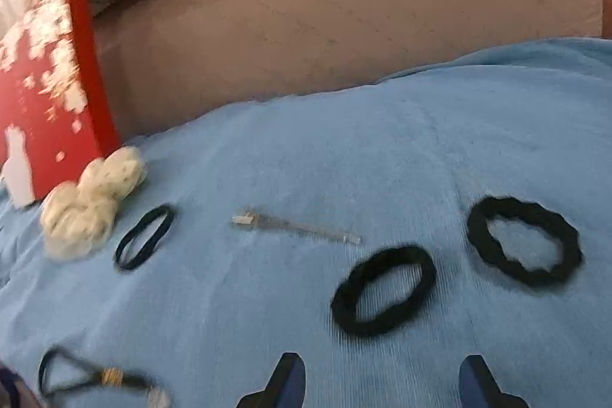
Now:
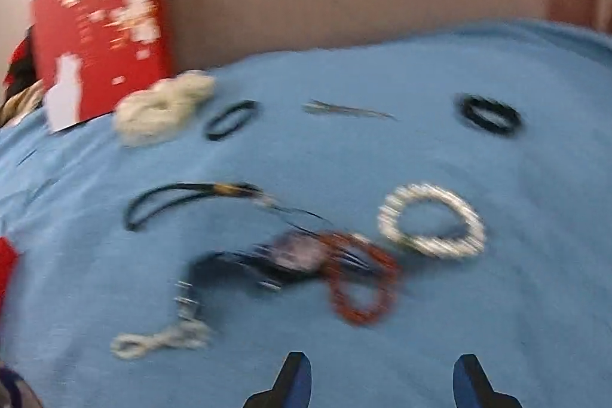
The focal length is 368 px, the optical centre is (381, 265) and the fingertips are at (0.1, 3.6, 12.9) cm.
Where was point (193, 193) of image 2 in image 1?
[84, 378]
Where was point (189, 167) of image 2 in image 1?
[95, 313]
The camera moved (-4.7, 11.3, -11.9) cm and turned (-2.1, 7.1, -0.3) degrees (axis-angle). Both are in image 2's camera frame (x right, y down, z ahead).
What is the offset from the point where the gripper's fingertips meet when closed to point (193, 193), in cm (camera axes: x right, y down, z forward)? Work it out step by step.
In image 1: (84, 378)
Lens distortion: too large to triangulate
Depth ≈ 26.5 cm
Right of the camera ≈ -15.1 cm
Down from the camera ≈ -5.8 cm
Offset = (right, down, depth) − fingertips = (-15.1, -5.8, 26.5) − (0.1, 3.6, 12.9) = (-15.2, -9.4, 13.6) cm
Between the fingers? no
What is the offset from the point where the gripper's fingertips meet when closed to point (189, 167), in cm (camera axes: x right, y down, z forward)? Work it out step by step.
In image 1: (95, 313)
Lens distortion: too large to triangulate
Depth ≈ 29.0 cm
Right of the camera ≈ -17.3 cm
Down from the camera ≈ -8.8 cm
Offset = (right, down, depth) − fingertips = (-17.3, -8.8, 29.0) − (0.1, 3.6, 12.9) = (-17.4, -12.4, 16.1) cm
Between the fingers? no
